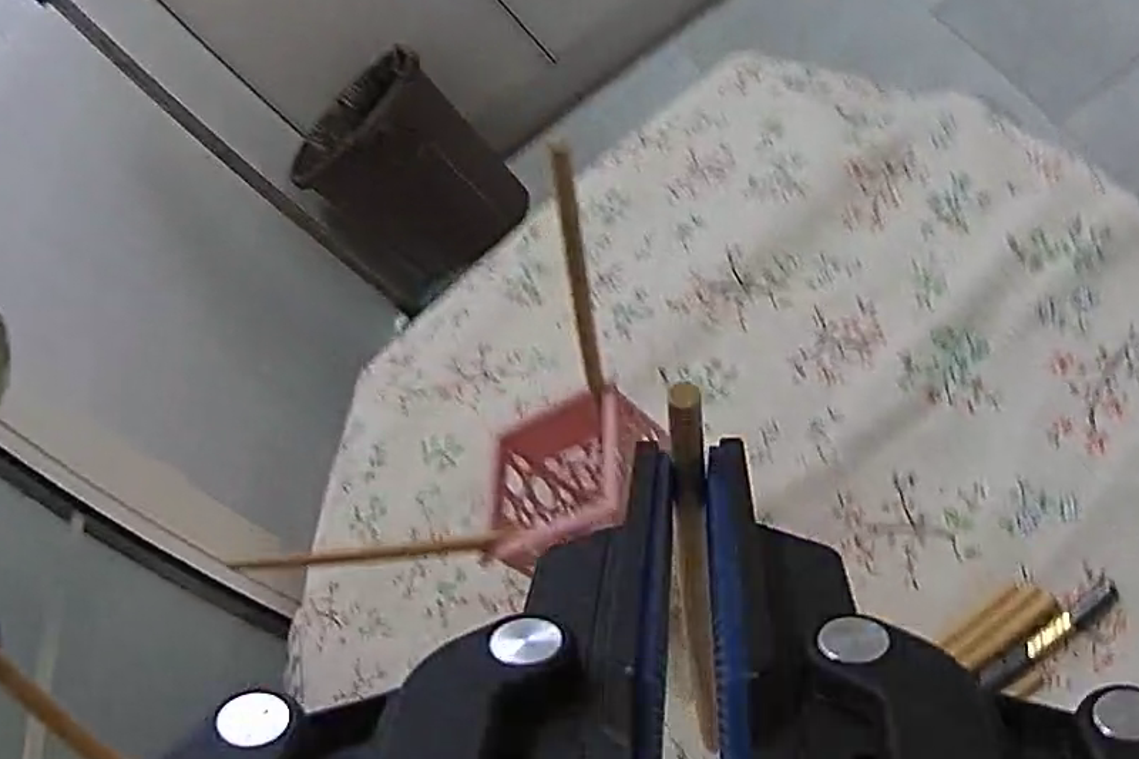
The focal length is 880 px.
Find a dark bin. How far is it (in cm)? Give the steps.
Pixel: (416, 191)
Endpoints: (339, 233), (470, 125)
Size in pixels = √((470 - 339)² + (233 - 125)²) = 170 px
Actual size ≈ 25.3 cm
Depth = focal length × actual size / size in pixels = 880 × 25.3 / 170 = 131.0 cm
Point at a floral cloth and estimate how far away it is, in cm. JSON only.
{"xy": [970, 370], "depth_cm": 40.6}
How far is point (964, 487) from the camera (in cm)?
37.0
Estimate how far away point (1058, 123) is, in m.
0.832
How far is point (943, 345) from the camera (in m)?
0.419
